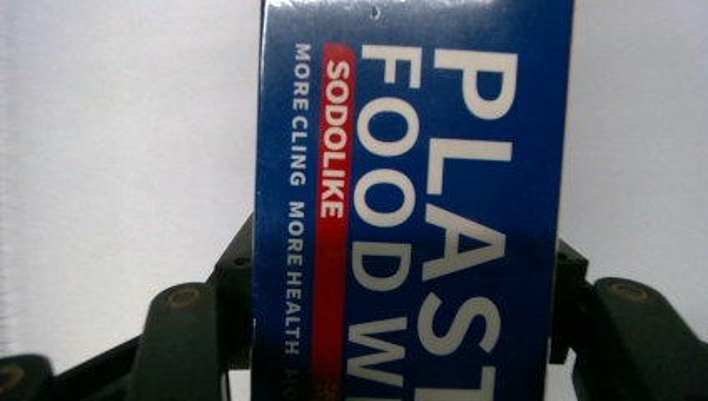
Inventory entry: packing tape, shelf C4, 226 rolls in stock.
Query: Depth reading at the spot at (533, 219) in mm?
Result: 65 mm.
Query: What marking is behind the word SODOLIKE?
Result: There is a red stripe behind it.
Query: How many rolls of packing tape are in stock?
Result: There are 226 rolls of packing tape in stock.
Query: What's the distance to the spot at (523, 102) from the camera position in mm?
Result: 64 mm.
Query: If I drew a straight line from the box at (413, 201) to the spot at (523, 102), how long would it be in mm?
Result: 26 mm.
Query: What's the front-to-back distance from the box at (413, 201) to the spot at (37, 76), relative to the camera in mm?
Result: 128 mm.
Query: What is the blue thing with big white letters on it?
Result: It looks like a box of plastic food wrap.
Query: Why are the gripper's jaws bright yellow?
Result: They aren't yellow; they're black or very dark.
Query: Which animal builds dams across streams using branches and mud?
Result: The beaver.
